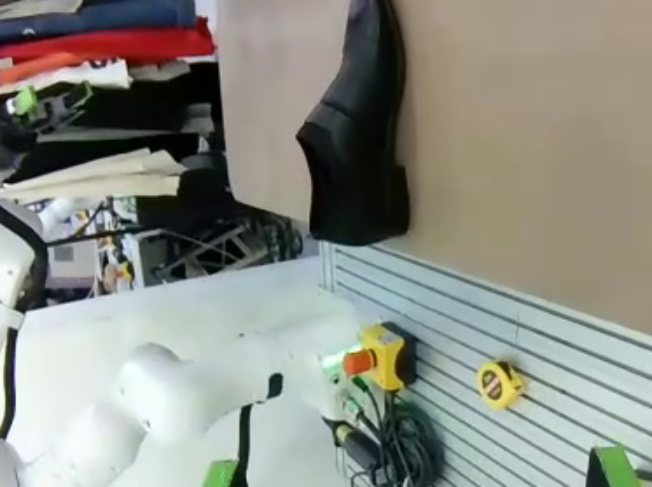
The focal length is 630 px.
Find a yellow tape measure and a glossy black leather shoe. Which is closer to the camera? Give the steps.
Yellow tape measure: at (499, 383), depth ≈ 77.0 cm
Glossy black leather shoe: at (346, 138), depth ≈ 58.2 cm
Comparison: 58.2 < 77.0
Answer: glossy black leather shoe
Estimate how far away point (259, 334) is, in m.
1.017
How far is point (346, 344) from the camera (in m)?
1.031
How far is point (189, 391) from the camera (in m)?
0.888
